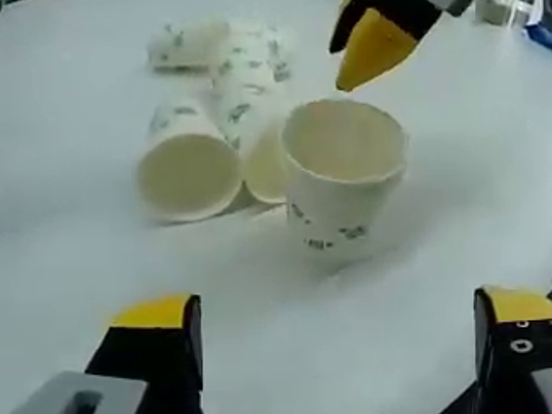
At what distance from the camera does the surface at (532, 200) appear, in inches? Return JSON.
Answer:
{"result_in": 10.9}
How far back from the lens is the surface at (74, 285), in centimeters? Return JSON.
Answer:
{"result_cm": 22.3}
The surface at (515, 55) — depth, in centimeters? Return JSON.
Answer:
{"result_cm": 51.7}
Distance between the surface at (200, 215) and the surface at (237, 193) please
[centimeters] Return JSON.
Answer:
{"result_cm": 3.4}
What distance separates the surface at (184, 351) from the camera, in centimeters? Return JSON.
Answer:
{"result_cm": 8.7}
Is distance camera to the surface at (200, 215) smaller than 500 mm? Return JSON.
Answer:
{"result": true}
